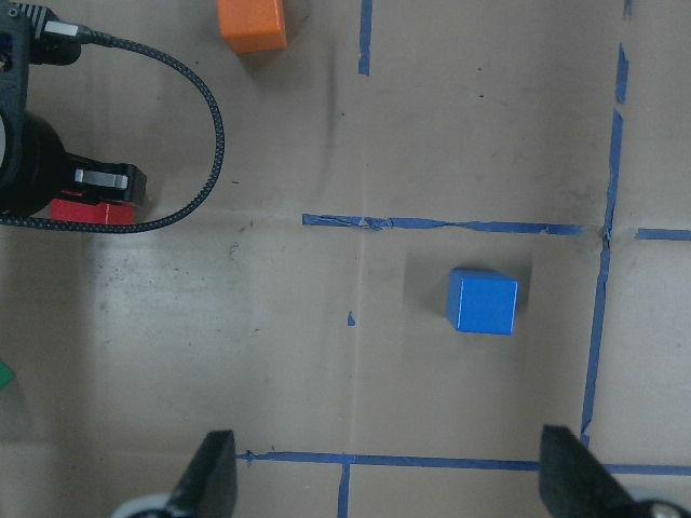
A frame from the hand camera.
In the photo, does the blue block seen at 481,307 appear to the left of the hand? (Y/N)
N
